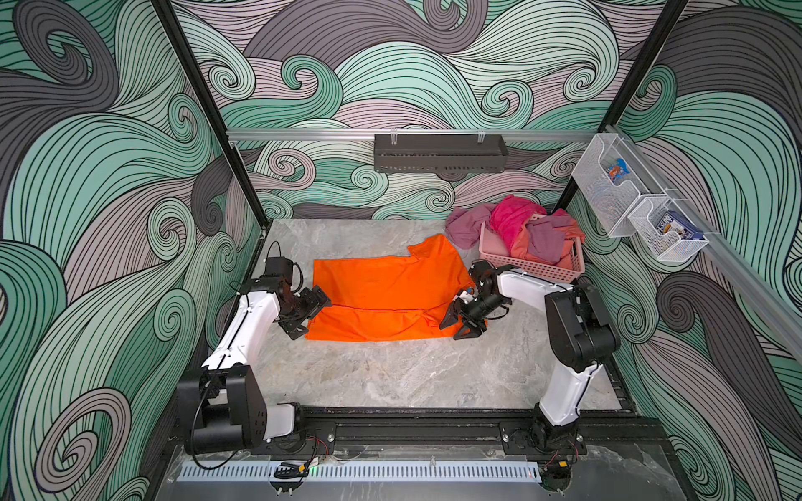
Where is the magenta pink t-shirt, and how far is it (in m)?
(510, 215), 1.089 m
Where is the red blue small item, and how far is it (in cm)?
(620, 168), 84.1 cm
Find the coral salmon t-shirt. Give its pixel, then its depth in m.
(572, 234), 1.086 m
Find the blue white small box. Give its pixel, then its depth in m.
(671, 221), 0.680 m
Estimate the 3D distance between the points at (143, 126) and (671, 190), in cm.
123.0
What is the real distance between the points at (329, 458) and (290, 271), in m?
0.452
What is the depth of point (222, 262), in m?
0.988
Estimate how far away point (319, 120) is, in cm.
94.3
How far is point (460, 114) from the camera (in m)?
0.939
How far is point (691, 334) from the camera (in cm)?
69.7
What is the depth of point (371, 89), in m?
0.888
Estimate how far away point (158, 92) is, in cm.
73.0
